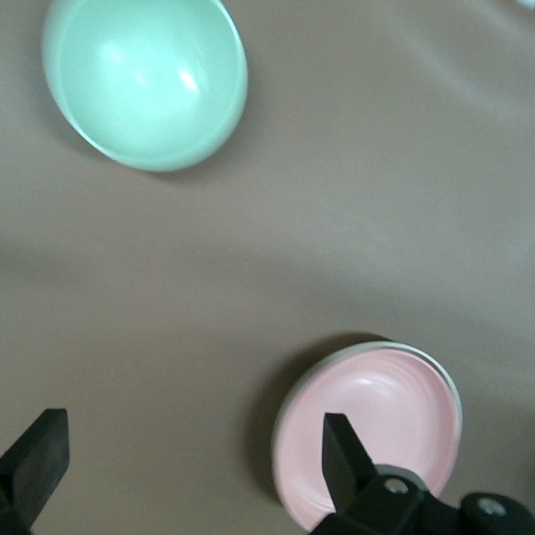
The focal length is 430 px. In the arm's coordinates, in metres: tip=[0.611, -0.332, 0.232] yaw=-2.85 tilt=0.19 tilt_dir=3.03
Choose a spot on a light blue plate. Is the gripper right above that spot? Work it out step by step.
Light blue plate: at (146, 75)
Spot straight below the gripper: (167, 301)
Offset right in the picture ≈ -0.009 m
Offset up in the picture ≈ 0.189 m
Picture right, in the arm's axes = (cos(yaw), sin(yaw)) = (cos(-2.85), sin(-2.85)) = (-0.958, -0.287)
Picture up, in the arm's axes = (-sin(yaw), cos(yaw)) = (0.287, -0.958)
Move = offset right * picture right + offset up * picture up = -0.009 * (-0.958, -0.287) + 0.189 * (0.287, -0.958) = (0.063, -0.178) m
Target = tip + move = (0.611, -0.332) + (0.063, -0.178) = (0.674, -0.510) m
Distance to move = sqrt(0.063^2 + (-0.178)^2) = 0.189 m
Lined up (within 0.02 m)? 0.189 >= 0.02, so no
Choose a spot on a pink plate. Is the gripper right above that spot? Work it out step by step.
Pink plate: at (399, 398)
Spot straight below the gripper: (167, 301)
Offset right in the picture ≈ 0.219 m
Offset up in the picture ≈ -0.103 m
Picture right, in the arm's axes = (cos(yaw), sin(yaw)) = (cos(-2.85), sin(-2.85)) = (-0.958, -0.287)
Picture up, in the arm's axes = (-sin(yaw), cos(yaw)) = (0.287, -0.958)
Move = offset right * picture right + offset up * picture up = 0.219 * (-0.958, -0.287) + (-0.103) * (0.287, -0.958) = (-0.239, 0.036) m
Target = tip + move = (0.611, -0.332) + (-0.239, 0.036) = (0.372, -0.296) m
Distance to move = sqrt((-0.239)^2 + 0.036^2) = 0.242 m
Lined up (within 0.02 m)? 0.242 >= 0.02, so no
